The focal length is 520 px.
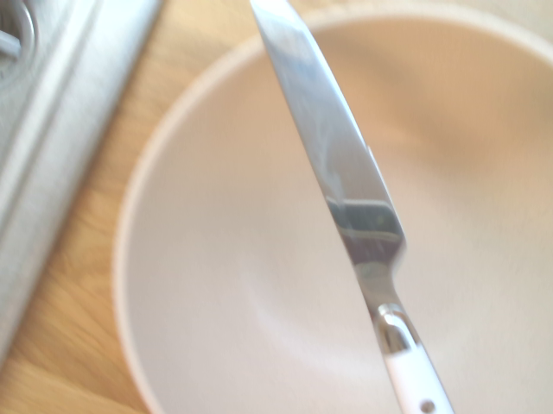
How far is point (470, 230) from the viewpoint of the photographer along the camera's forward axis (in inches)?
10.27

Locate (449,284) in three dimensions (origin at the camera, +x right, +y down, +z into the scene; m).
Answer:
(0.086, 0.041, 0.262)

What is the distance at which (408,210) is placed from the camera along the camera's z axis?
0.863 ft

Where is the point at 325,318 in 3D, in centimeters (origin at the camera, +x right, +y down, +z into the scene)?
(2.4, 5.9, 26.4)

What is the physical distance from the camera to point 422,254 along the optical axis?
0.263 meters

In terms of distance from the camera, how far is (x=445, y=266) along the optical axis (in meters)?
0.262

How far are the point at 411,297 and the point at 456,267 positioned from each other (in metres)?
0.026

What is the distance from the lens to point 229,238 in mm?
254

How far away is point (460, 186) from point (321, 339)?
0.335 ft

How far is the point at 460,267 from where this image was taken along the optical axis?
0.261 m

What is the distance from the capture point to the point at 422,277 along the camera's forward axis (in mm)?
263

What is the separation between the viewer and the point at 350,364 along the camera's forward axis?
0.261 m

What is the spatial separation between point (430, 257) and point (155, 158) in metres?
0.144

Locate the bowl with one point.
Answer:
[216, 284]

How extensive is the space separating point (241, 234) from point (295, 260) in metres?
0.031
